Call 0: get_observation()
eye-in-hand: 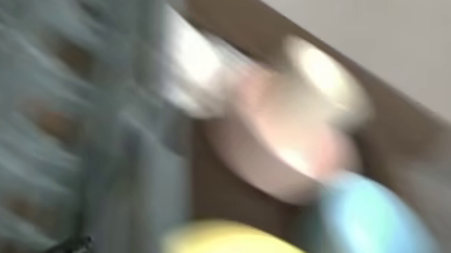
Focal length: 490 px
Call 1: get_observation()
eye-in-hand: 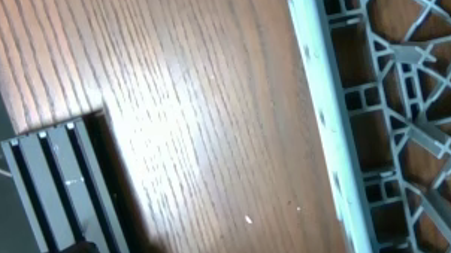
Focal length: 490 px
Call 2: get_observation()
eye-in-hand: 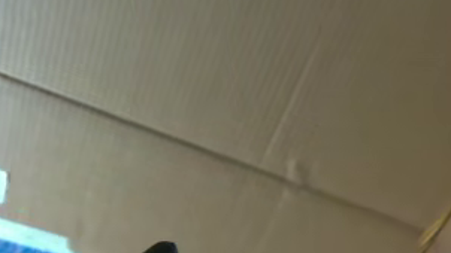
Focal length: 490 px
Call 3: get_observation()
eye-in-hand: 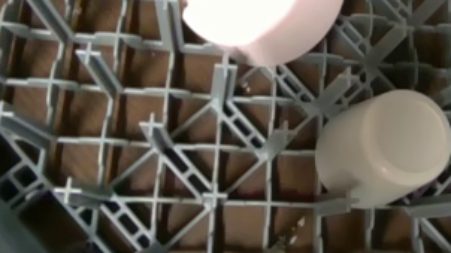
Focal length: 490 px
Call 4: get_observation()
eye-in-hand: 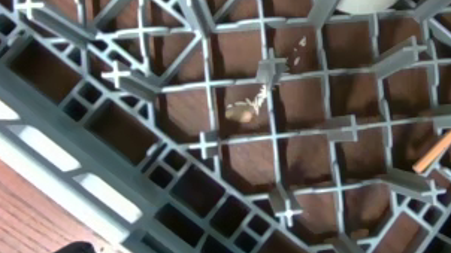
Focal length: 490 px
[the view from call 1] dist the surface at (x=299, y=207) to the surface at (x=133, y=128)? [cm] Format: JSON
{"result_cm": 13.3}

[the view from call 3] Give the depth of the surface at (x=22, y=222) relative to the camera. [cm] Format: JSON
{"result_cm": 34.4}

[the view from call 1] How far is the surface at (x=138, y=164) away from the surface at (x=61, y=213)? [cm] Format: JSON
{"result_cm": 5.9}

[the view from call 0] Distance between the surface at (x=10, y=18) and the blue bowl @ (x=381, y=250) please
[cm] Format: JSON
{"result_cm": 32.7}

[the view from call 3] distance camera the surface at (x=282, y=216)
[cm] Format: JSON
{"result_cm": 35.9}

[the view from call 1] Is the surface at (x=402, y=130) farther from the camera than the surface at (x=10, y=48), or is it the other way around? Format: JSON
{"result": "surface at (x=10, y=48)"}

